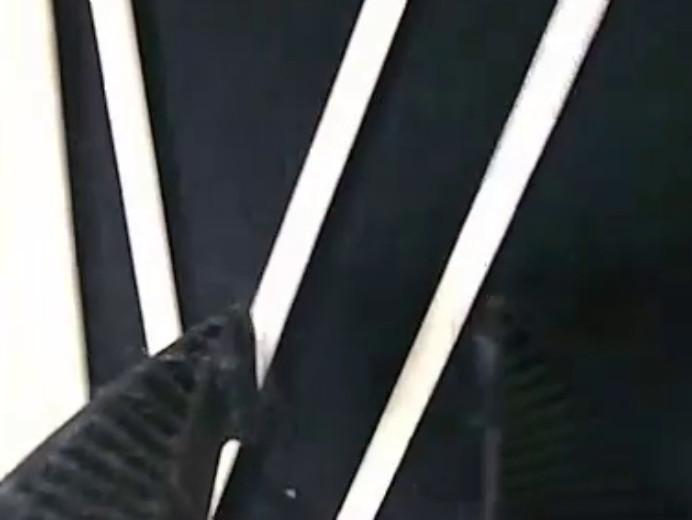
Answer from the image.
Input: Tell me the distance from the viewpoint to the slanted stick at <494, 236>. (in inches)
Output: The camera is 5.4 inches from the slanted stick at <494, 236>.
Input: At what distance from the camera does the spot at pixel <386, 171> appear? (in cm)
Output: 13.4 centimetres.
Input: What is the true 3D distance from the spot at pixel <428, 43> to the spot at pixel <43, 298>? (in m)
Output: Estimated: 0.074 metres.
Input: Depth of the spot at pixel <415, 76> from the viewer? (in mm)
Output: Roughly 130 millimetres from the viewpoint.
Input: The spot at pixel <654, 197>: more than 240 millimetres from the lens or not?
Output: Nope
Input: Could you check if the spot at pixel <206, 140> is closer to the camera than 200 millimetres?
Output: Yep
